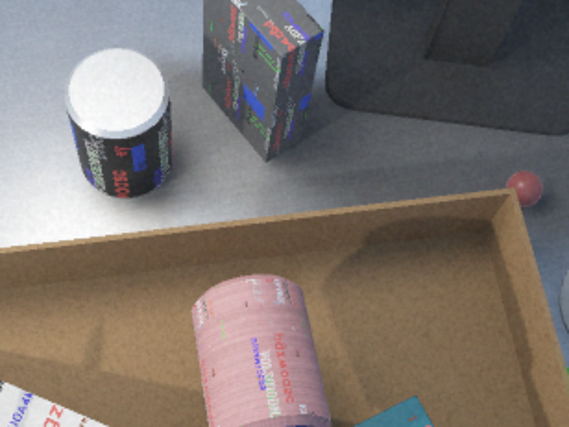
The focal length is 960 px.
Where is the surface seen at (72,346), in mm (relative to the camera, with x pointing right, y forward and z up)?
(-155, 701, -97)

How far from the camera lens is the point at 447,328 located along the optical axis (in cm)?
73.1

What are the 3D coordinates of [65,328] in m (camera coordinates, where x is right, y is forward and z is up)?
(-0.162, 0.705, -0.085)

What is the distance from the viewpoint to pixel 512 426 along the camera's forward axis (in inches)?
27.79

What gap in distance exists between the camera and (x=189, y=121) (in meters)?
0.79

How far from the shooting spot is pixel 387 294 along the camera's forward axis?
73.7 centimetres

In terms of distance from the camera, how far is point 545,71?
0.82 m

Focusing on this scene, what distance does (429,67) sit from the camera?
81.3cm

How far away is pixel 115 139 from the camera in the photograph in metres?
0.66

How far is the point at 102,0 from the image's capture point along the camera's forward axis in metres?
0.82

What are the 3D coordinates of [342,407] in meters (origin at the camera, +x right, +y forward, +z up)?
(0.042, 0.700, -0.141)

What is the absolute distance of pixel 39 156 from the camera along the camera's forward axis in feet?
2.50
